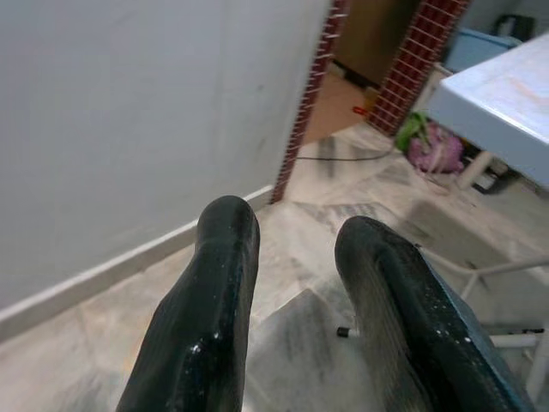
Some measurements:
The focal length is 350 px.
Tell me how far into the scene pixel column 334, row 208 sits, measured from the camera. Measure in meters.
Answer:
Close to 1.339 m.
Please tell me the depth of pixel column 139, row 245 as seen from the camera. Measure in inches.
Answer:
I'd estimate 36.2 in.
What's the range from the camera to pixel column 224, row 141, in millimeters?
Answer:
That's 890 mm.
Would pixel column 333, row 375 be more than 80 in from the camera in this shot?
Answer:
No
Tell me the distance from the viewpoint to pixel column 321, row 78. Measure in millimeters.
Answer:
Roughly 986 mm.
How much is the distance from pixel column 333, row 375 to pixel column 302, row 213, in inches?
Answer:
That's roughly 22.0 in.
